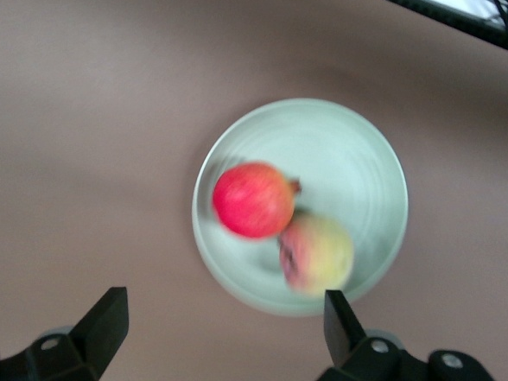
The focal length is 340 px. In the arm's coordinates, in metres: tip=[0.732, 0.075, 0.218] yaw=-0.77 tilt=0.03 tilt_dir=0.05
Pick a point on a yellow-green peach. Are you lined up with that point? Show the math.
Yellow-green peach: at (318, 251)
Going straight down, the gripper lands at: (234, 224)
Error right in the image: about 0.079 m
Error up in the image: about -0.027 m
Image right, in the arm's axes = (cos(yaw), sin(yaw)) = (cos(-0.77), sin(-0.77)) = (0.718, -0.696)
Image up, in the arm's axes = (-sin(yaw), cos(yaw)) = (0.696, 0.718)
Move = error right * image right + error up * image up = 0.079 * (0.718, -0.696) + (-0.027) * (0.696, 0.718) = (0.038, -0.074) m
Target = tip + move = (0.732, 0.075) + (0.038, -0.074) = (0.770, 0.001) m
Distance to move = sqrt(0.038^2 + (-0.074)^2) = 0.083 m
Lined up (within 0.02 m)? 0.083 >= 0.02, so no
